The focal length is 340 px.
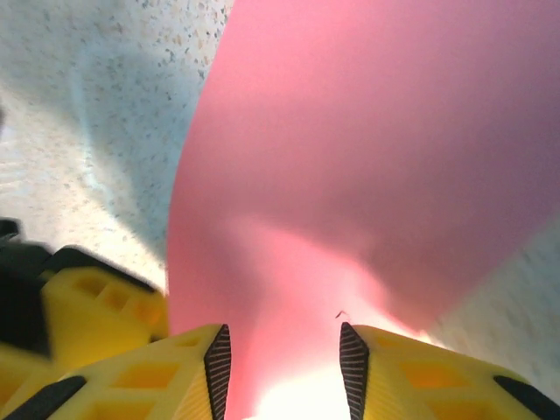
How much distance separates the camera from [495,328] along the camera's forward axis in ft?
0.272

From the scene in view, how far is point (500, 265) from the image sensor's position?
7.8 centimetres

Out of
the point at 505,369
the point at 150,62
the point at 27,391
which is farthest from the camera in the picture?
the point at 150,62

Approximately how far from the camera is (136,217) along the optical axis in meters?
0.183

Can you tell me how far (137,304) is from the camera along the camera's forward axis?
0.130 metres

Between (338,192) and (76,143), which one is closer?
(338,192)

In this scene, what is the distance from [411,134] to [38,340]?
0.467 ft

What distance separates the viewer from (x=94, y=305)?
0.119 m

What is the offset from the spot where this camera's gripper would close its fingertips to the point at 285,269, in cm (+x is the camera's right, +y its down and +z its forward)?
(0.0, -1.5, 2.8)

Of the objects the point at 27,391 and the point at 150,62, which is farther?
the point at 150,62

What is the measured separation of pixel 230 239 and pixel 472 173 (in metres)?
0.089

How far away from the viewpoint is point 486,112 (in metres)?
0.071

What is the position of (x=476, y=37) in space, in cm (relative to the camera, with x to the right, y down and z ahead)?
(3.9, -3.5, 6.8)

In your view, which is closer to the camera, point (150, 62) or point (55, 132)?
point (150, 62)

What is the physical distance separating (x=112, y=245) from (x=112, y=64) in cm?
11.2

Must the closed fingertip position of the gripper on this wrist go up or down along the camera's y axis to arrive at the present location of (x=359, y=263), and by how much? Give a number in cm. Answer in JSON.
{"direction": "up", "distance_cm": 2.0}

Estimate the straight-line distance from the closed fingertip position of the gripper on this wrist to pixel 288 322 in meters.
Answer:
0.036

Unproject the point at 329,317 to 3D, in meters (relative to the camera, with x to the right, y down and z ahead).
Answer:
(0.016, 0.035, 0.116)

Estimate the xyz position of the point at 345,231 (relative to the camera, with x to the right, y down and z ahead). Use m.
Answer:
(0.019, 0.005, 0.102)

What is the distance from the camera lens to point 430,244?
0.087 meters

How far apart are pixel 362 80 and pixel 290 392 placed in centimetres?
11.7

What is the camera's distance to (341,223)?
0.102m

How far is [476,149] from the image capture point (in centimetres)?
7.4

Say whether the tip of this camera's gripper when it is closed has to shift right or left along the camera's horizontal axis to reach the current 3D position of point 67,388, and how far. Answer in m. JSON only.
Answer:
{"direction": "left", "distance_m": 0.039}

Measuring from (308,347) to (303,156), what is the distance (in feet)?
0.231

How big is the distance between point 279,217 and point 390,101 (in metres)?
0.052

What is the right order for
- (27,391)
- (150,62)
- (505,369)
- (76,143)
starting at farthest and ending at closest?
1. (76,143)
2. (150,62)
3. (27,391)
4. (505,369)
